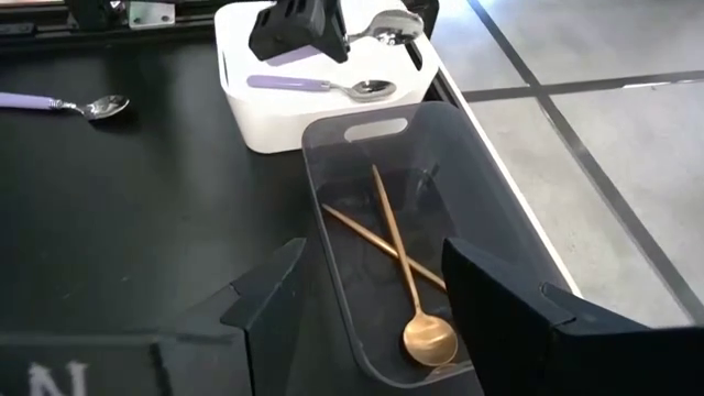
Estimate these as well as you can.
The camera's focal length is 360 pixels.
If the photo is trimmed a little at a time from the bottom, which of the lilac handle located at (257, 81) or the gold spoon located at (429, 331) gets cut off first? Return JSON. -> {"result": "the gold spoon"}
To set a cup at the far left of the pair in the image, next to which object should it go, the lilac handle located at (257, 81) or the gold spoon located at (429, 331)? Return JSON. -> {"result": "the lilac handle"}
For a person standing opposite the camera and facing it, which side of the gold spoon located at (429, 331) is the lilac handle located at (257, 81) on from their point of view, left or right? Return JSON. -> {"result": "right"}
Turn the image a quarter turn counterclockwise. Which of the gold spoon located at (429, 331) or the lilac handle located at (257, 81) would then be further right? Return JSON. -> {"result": "the gold spoon"}
